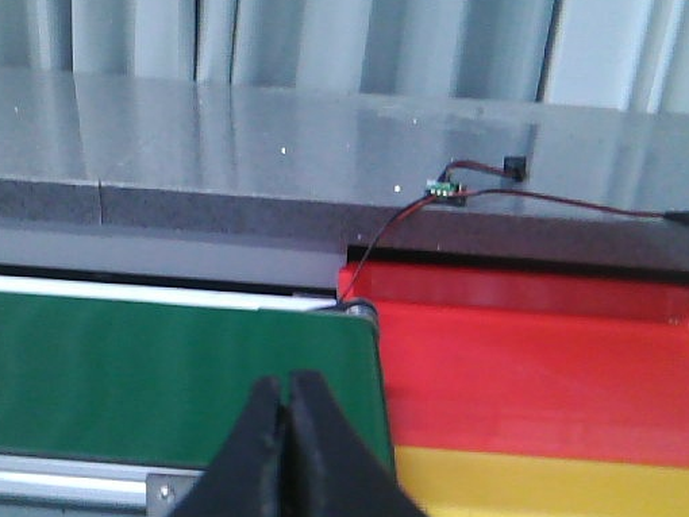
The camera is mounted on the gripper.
left or right from the gripper to the red tray at (511, 362): Right
forward gap from the gripper tips along the approach axis to the red tray at (511, 362): 36 centimetres
